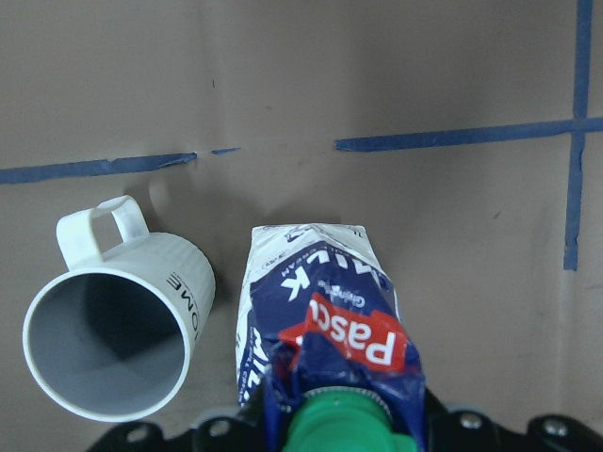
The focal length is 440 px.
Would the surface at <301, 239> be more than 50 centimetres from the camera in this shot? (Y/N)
N
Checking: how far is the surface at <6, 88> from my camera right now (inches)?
10.9 inches
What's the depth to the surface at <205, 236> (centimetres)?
30.3 centimetres
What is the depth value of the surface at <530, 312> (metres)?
0.325 metres
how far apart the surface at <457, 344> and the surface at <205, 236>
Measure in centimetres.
20.2 centimetres
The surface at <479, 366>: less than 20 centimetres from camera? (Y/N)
N
